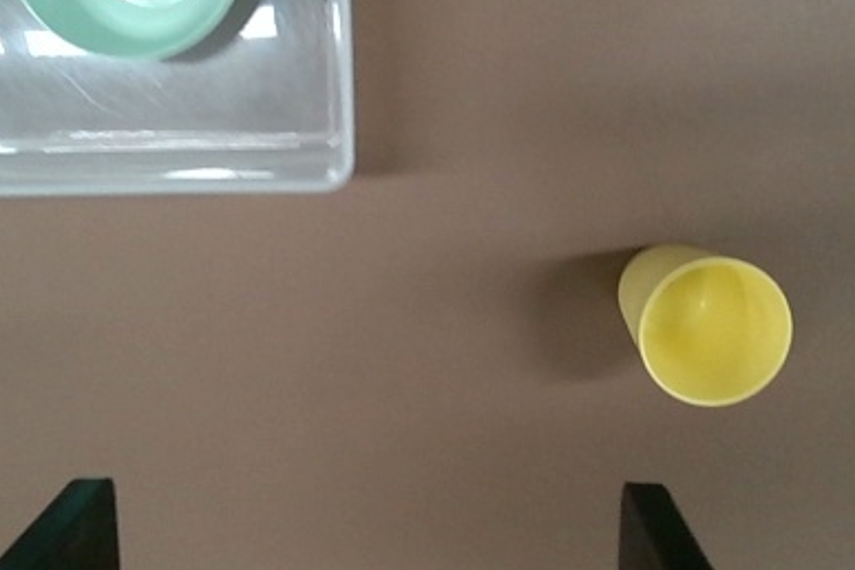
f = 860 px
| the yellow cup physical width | 8.5 centimetres |
